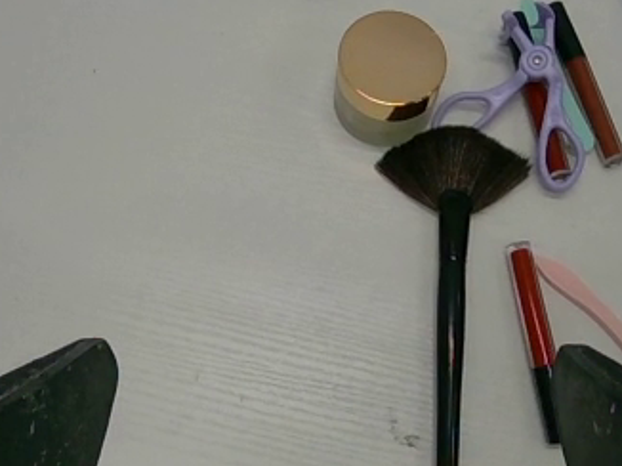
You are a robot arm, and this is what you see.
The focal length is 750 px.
Before the grasp: does the tan compact near [392, 58] fit within a 0.09m grip aperture? Write 1 for yes and 0 for no.

1

How far is the tan compact near [392, 58] from where the picture was taken?

0.371m

